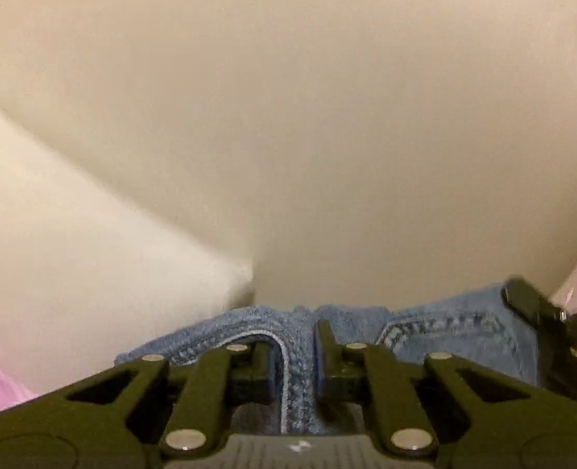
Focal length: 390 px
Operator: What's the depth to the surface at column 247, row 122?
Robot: approximately 0.542 m
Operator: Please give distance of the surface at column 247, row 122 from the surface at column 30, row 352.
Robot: approximately 0.440 m
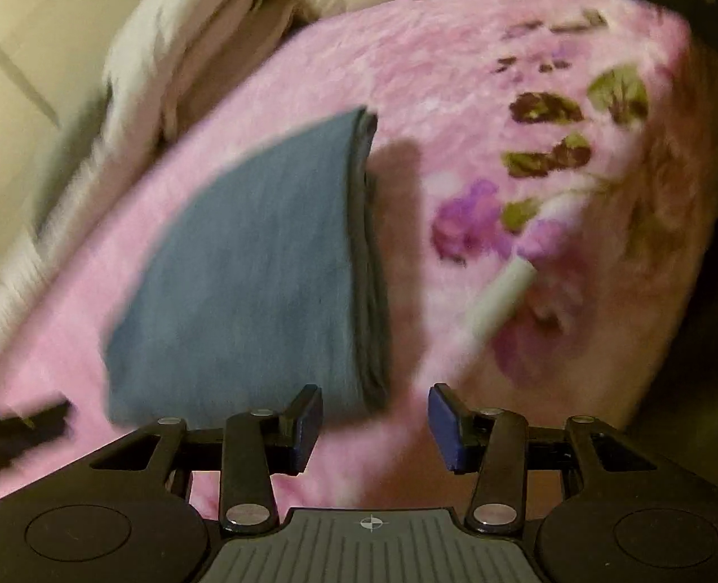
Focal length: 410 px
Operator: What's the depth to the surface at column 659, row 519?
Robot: approximately 0.045 m
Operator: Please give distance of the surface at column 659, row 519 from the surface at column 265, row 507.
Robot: approximately 0.063 m
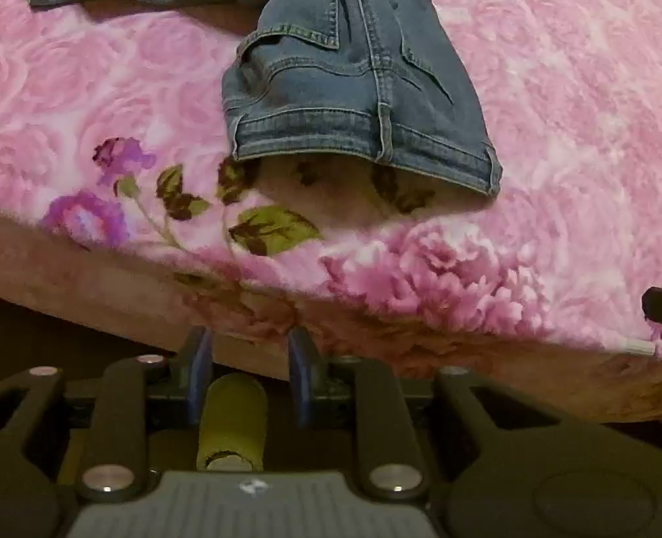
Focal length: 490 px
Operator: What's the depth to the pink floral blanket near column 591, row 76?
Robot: approximately 0.588 m
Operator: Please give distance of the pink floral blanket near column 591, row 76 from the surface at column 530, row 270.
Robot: approximately 0.347 m
